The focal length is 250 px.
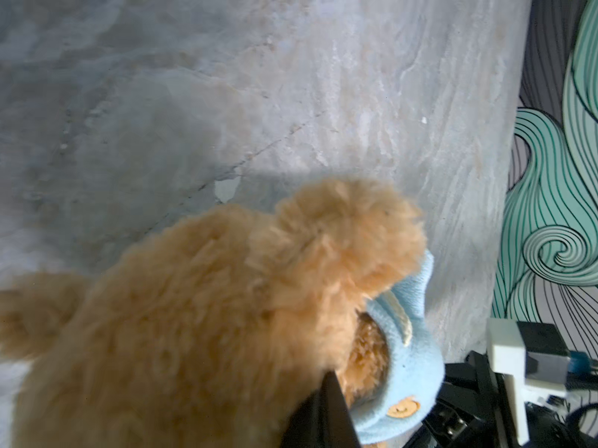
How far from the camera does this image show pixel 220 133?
170 millimetres

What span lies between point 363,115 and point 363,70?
36 millimetres

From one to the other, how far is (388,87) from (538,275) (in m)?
0.57

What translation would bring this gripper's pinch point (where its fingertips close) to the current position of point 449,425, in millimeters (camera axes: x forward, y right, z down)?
(129, 136, 124)

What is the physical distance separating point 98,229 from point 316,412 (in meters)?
0.14

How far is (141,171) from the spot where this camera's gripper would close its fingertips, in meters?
0.14

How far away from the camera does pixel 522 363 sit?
17.0cm

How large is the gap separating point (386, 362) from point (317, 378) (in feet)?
0.27

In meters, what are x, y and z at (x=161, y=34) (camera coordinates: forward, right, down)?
(0.147, -0.075, -0.098)

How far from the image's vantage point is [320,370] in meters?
0.08

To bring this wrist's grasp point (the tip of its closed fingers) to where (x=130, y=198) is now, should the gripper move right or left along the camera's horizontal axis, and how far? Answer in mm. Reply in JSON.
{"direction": "left", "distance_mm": 100}

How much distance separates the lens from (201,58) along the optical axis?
159 millimetres

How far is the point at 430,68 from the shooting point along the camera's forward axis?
0.937 ft

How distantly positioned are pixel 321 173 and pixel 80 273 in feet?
0.56

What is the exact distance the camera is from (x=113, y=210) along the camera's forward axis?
0.477ft

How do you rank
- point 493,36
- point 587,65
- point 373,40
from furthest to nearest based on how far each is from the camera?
point 587,65
point 493,36
point 373,40

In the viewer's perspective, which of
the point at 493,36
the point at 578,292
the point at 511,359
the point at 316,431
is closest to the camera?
the point at 316,431

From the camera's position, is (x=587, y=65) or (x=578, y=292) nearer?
(x=587, y=65)

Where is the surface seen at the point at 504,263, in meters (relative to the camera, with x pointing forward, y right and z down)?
(0.565, 0.493, 0.089)

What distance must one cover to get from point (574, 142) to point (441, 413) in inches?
21.52

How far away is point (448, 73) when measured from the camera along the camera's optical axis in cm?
30.8

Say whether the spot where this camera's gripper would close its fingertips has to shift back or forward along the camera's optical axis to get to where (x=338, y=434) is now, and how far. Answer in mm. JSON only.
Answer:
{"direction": "back", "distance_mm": 33}

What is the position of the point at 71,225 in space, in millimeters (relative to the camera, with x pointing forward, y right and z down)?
(137, -115, 1)

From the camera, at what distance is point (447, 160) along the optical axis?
1.103 ft

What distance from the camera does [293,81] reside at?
194mm

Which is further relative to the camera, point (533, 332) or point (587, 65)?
point (587, 65)

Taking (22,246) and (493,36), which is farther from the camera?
(493,36)
